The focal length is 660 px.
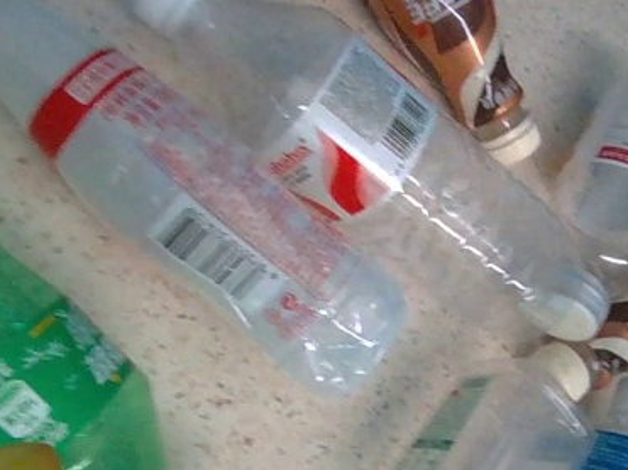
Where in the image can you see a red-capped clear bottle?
(176, 176)

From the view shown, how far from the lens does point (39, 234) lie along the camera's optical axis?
249mm

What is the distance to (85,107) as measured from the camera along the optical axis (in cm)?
22.2

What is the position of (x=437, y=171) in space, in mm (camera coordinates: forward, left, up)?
(269, -51, 26)

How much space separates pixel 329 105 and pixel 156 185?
7.1cm

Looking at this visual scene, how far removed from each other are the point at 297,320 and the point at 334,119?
77mm

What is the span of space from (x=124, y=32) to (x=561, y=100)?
27.6cm

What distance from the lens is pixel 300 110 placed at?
0.811ft

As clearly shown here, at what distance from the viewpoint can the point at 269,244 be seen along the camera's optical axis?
228mm

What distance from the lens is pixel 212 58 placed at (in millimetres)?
253

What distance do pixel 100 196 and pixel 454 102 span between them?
0.642 feet

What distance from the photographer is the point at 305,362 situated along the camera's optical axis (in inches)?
9.22

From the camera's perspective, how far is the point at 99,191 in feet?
0.75

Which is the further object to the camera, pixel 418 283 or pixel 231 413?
pixel 418 283

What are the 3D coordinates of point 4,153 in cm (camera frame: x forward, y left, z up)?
(24.9, 11.2, 3.0)

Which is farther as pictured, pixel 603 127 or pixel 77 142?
pixel 603 127

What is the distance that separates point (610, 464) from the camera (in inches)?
11.86

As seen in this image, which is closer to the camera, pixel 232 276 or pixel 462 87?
pixel 232 276
